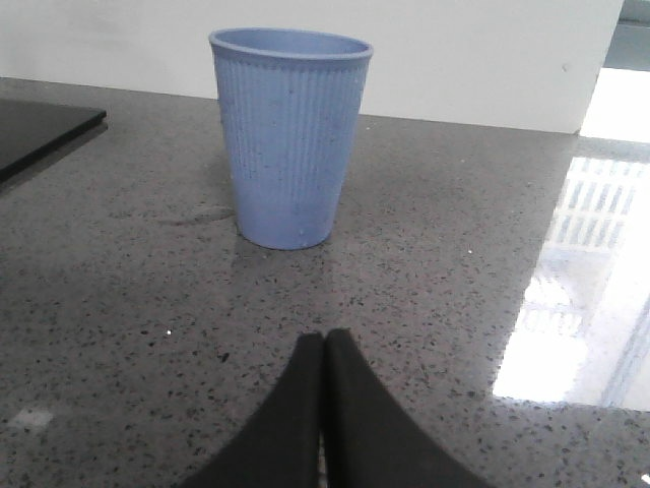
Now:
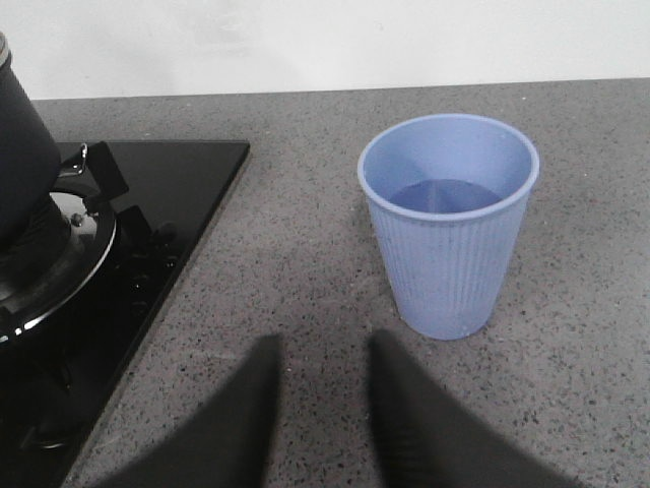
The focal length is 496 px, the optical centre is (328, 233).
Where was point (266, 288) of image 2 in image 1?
[94, 206]
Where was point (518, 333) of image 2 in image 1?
[352, 249]
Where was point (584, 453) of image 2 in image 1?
[404, 327]
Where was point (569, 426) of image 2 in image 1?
[392, 307]
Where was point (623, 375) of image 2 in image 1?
[442, 278]
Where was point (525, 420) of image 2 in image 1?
[351, 303]
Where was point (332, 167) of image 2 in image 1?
[192, 139]
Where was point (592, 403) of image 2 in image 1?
[414, 293]
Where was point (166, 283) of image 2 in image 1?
out of view
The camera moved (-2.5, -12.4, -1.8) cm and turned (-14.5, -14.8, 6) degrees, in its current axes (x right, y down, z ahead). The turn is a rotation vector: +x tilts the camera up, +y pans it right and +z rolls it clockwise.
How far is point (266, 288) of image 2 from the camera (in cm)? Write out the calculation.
Same point in image 1: (94, 206)
Lens distortion: small
Corrected for the turn = (94, 206) rotated by (14.5, 14.8, -6) degrees = (223, 101)
Shift in y = 101 - 288 = -187 px
Pixels from centre = 101 - 233 = -132 px
Depth = (focal length · move down - pixels from centre · move ahead) / shift = (496 · (-12.4) - (-132) · (-1.8)) / (-187) = (-6150.4 - 237.6) / (-187) = -6388 / (-187) = 34.2 cm
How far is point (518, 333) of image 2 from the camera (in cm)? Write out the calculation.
Same point in image 1: (352, 249)
Lens distortion: small
Corrected for the turn = (352, 249) rotated by (14.5, 14.8, -6) degrees = (483, 109)
Shift in y = 109 - 333 = -224 px
Pixels from centre = 109 - 233 = -124 px
Depth = (focal length · move down - pixels from centre · move ahead) / shift = (496 · (-12.4) - (-124) · (-1.8)) / (-224) = (-6150.4 - 223.2) / (-224) = -6373.6 / (-224) = 28.5 cm
